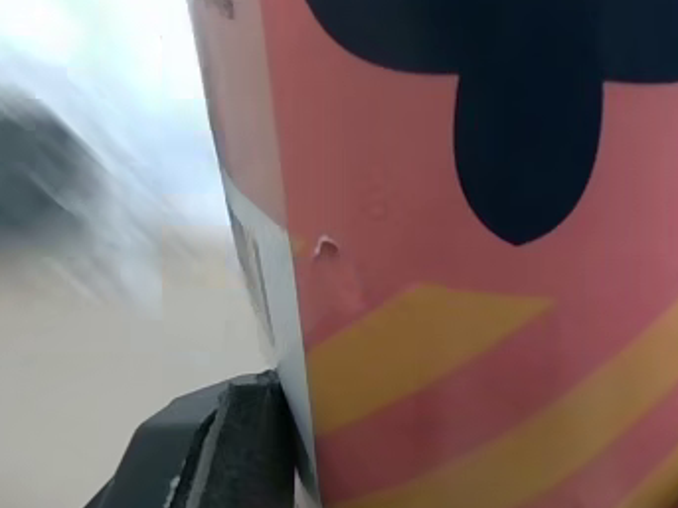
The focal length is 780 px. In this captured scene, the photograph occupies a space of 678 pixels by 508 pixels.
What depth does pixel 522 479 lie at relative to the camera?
68 millimetres

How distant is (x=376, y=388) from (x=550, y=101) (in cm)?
2.9

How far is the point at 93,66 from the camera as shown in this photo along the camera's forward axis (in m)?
0.417

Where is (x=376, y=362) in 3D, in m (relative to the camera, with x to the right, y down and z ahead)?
(0.003, 0.010, 0.067)

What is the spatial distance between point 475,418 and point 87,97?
0.381 m

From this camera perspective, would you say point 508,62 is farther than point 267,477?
No

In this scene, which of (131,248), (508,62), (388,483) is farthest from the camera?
(131,248)

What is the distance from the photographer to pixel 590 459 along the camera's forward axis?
0.067 metres

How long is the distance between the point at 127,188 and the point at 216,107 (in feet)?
1.152

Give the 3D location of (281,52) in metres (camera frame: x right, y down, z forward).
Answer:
(-0.004, -0.015, 0.059)

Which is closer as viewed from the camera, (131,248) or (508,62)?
(508,62)

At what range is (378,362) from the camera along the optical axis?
0.067 m

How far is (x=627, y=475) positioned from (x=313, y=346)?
0.032 metres

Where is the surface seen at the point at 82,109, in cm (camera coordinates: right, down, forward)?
(-12.7, -7.1, 40.6)

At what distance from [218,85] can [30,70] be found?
37.4 centimetres

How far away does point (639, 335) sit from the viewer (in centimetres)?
6.1

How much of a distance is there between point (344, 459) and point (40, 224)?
0.350 meters

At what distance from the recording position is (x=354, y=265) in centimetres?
6.4

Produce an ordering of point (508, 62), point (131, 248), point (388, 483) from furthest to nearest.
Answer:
point (131, 248) → point (388, 483) → point (508, 62)

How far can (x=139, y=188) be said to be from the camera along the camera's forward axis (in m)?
0.408

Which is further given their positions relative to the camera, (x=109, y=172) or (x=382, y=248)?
(x=109, y=172)

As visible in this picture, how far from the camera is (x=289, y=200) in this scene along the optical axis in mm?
65

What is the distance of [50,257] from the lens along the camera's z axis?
40.1 cm
